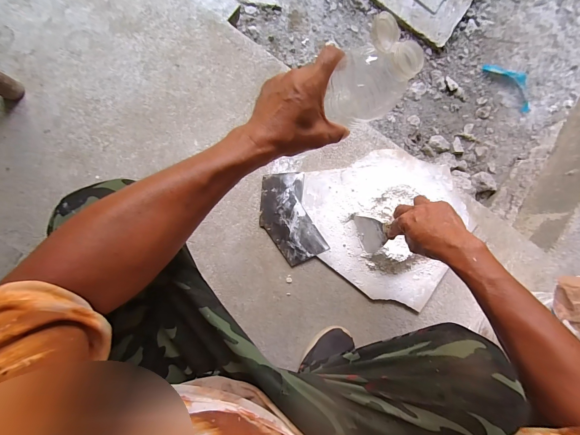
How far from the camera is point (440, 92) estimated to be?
96.4 centimetres

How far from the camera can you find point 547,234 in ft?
2.54

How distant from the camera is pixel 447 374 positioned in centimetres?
28.6

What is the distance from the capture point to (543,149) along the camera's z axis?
0.94 m

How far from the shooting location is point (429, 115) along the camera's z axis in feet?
3.16

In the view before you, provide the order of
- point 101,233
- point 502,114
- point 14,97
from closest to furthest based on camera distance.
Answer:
1. point 101,233
2. point 14,97
3. point 502,114

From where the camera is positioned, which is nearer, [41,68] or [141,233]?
[141,233]

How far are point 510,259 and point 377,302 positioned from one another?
14.91 inches

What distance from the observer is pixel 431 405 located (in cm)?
28.4

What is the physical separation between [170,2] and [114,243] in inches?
25.80

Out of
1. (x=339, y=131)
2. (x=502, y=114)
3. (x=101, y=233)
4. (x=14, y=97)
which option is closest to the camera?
(x=101, y=233)

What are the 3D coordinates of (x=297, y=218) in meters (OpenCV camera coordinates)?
(0.018, 0.002, 0.638)

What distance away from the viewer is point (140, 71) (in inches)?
24.27

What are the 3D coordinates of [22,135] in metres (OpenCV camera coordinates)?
(-0.565, -0.173, 0.583)

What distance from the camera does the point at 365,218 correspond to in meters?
0.61

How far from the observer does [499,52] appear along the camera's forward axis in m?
0.98

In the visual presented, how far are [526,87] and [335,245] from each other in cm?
95.2

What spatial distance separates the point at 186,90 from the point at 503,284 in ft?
2.25

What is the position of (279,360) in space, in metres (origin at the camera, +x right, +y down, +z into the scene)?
(-0.024, 0.325, 0.627)

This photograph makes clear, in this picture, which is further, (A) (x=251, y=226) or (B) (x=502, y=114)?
(B) (x=502, y=114)

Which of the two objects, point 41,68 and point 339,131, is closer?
point 339,131

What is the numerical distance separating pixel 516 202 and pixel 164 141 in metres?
1.09

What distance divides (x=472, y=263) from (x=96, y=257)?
0.42 metres
